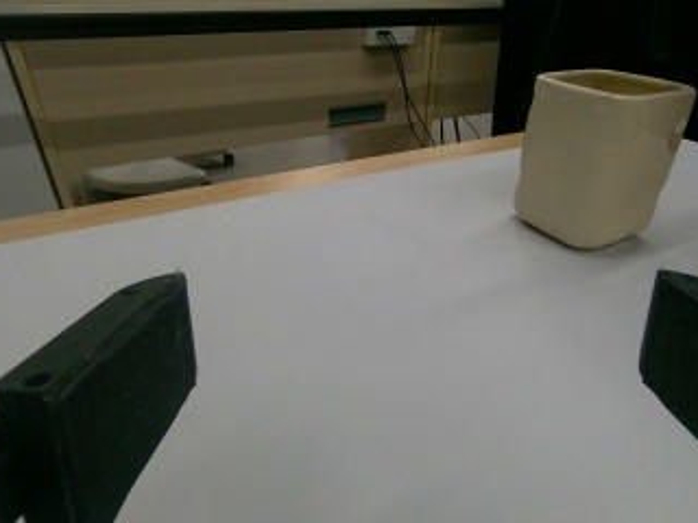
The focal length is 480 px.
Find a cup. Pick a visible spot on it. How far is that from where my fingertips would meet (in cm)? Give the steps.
Where the fingertips would meet: at (407, 292), depth: about 11.4 cm
Cup: at (609, 114), depth: about 28.2 cm
Ahead = object depth - fingertip depth = 28.2 - 11.4 = 16.8 cm
Right of the fingertips: about 13.6 cm
Down from the fingertips: about -9.6 cm
Total distance = sqrt(ahead^2 + right^2 + down^2) = sqrt(16.8^2 + 13.6^2 + (-9.6)^2) = 23.7 cm
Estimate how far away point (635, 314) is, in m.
0.274
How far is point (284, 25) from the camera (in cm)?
103.9
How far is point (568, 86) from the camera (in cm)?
30.0
